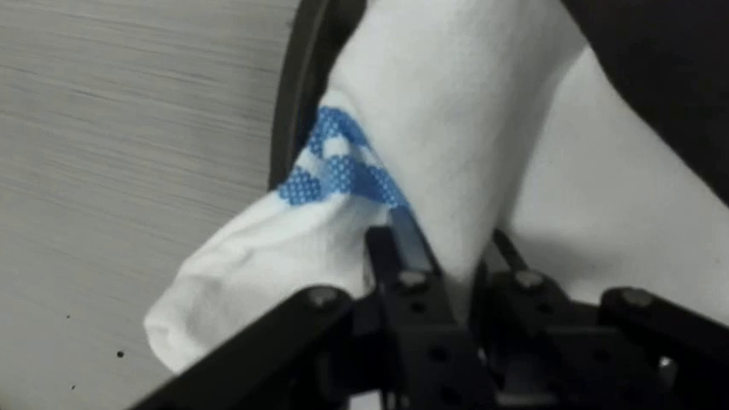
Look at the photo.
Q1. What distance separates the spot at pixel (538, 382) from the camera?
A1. 116mm

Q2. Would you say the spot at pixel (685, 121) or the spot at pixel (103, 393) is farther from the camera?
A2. the spot at pixel (103, 393)

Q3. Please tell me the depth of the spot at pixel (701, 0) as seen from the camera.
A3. 153mm

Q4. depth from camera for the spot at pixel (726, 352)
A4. 114mm

